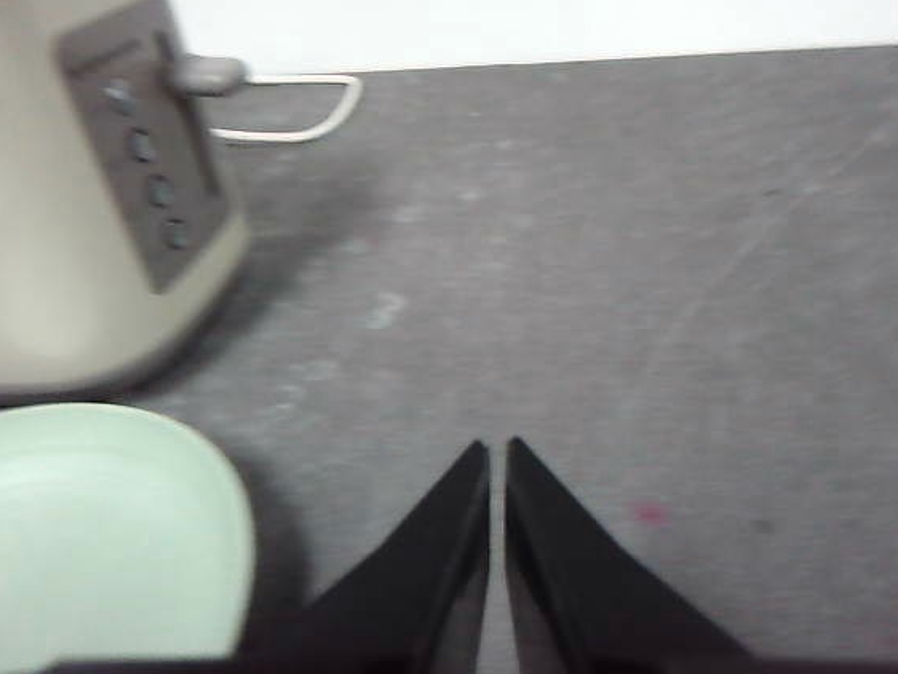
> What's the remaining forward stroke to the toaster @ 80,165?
16.6 centimetres
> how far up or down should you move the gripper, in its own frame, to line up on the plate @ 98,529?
down 10.2 centimetres
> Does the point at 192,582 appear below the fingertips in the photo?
yes
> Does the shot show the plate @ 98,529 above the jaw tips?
no
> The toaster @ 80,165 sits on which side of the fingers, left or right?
left
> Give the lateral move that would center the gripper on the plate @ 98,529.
left 14.2 centimetres
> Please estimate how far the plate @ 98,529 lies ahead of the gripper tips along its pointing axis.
10.6 centimetres
